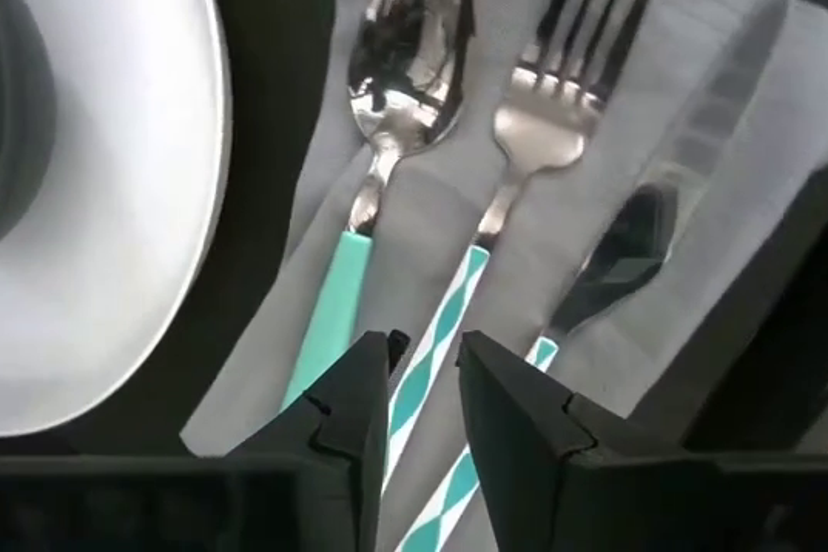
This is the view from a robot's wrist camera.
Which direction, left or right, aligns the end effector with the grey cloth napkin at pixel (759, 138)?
Right
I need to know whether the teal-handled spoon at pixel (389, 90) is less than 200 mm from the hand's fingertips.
Yes
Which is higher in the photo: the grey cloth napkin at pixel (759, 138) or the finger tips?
The grey cloth napkin at pixel (759, 138)
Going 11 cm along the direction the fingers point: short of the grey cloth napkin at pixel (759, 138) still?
No
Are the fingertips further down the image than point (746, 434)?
No
